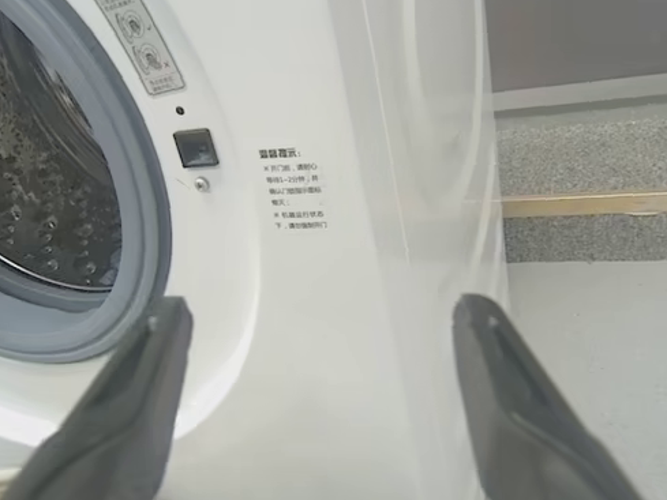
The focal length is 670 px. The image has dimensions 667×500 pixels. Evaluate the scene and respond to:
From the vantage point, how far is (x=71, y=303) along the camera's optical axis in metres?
0.53

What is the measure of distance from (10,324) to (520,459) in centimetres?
52.9

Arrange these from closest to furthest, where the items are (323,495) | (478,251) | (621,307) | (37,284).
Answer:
1. (323,495)
2. (37,284)
3. (478,251)
4. (621,307)

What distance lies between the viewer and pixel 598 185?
977mm

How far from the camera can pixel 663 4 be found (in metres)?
1.14

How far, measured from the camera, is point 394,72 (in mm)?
375

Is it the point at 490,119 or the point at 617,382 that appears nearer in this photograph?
the point at 490,119

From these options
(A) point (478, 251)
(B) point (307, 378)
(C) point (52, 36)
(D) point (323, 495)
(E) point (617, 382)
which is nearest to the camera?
(C) point (52, 36)

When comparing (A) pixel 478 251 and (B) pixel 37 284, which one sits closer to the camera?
(B) pixel 37 284

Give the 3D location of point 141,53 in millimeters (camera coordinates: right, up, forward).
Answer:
(-101, 103, 347)

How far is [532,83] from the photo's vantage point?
1.25 metres

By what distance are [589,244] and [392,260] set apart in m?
0.71

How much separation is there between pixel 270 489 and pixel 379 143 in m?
0.27

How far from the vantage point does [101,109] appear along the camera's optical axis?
37.0 cm

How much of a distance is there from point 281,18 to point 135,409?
0.24 meters

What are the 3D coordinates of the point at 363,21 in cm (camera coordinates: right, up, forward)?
(1.4, 11.2, 32.4)

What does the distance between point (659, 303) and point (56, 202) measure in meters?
0.75

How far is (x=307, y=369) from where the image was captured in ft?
1.34

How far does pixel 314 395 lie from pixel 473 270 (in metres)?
0.25

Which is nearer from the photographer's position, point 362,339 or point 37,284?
point 362,339

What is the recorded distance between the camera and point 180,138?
365 millimetres

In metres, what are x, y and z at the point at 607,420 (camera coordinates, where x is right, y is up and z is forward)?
(0.298, -0.186, 0.748)

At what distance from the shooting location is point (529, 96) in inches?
48.73
